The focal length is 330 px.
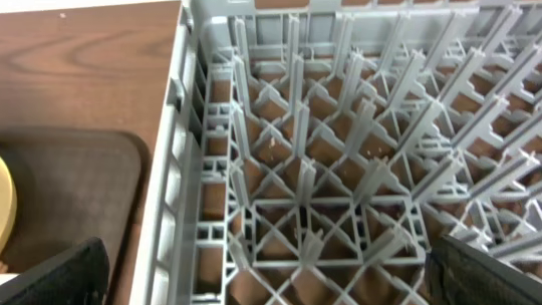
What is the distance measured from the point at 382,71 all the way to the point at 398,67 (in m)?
0.023

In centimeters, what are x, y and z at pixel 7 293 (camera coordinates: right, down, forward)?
(-5.1, 2.7, 6.1)

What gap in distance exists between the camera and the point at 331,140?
13.36 inches

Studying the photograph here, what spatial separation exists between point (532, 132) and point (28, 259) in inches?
18.90

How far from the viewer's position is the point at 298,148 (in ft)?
1.040

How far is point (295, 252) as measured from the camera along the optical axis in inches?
11.08

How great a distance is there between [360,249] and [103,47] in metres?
0.405

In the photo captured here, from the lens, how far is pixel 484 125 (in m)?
0.294

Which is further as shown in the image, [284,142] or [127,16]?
[127,16]

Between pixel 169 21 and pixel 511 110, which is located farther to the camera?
pixel 169 21

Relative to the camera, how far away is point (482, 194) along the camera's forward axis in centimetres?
29.2

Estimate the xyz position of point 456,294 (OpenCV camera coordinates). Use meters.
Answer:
(0.047, 0.036, 0.084)

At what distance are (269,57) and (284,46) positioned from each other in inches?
0.90

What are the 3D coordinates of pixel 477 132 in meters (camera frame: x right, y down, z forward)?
(0.190, -0.018, 0.303)

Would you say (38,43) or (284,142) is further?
(38,43)

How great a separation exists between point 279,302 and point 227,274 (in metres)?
0.050

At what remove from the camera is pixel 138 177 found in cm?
33.1

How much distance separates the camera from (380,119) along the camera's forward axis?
34.9 cm

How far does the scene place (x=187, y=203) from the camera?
0.271 metres

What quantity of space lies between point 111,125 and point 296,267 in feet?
0.840

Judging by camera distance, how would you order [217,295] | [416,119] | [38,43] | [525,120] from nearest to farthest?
[217,295] < [416,119] < [525,120] < [38,43]

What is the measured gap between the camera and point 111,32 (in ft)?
1.455

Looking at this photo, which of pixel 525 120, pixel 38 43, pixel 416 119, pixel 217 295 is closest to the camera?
pixel 217 295
